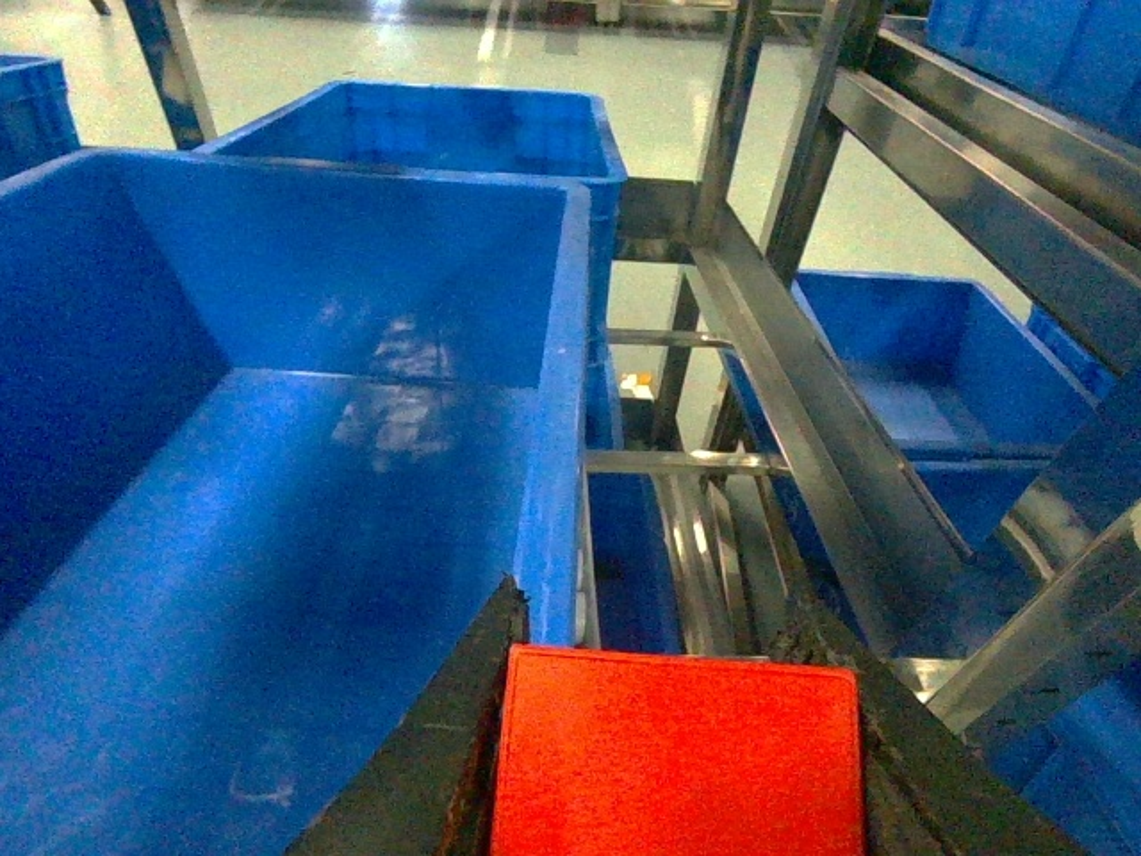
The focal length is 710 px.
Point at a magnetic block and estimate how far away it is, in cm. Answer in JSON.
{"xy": [678, 751], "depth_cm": 6.8}
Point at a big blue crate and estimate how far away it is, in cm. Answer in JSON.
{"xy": [270, 537], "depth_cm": 44.7}
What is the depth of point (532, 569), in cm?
21.2
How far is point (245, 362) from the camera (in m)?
0.59
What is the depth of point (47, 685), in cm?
35.4
